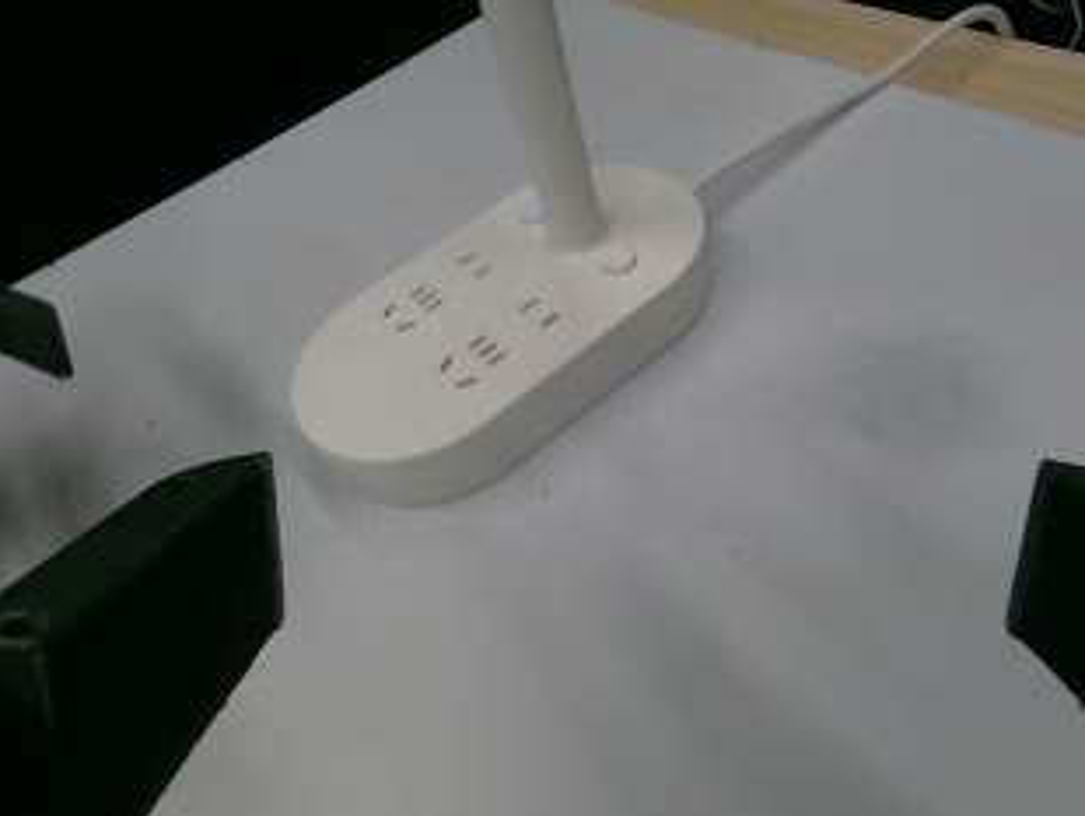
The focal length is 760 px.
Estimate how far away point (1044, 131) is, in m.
0.326
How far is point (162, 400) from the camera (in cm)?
34.8
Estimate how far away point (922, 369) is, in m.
0.264
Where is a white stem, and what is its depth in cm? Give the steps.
Location: (551, 117)
Edges: (519, 128), (576, 113)
Size in pixels = sqrt((576 - 519)^2 + (128 - 113)^2) = 59 px
Actual size: about 2.0 cm
Distance = focal length * actual size / size in pixels = 760 * 2.0 / 59 = 25.8 cm
